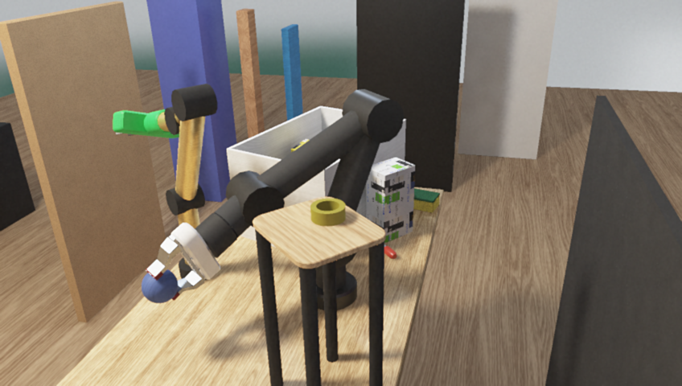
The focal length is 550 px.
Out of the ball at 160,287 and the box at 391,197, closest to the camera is the ball.
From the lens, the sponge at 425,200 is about 139.9 cm away.
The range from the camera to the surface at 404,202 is 126.5 cm.
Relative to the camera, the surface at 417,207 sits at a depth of 141.8 cm.
